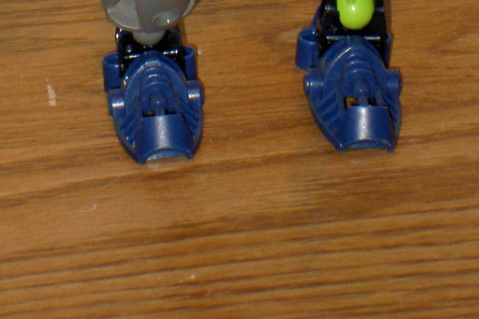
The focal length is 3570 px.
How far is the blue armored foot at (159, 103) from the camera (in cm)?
86.8
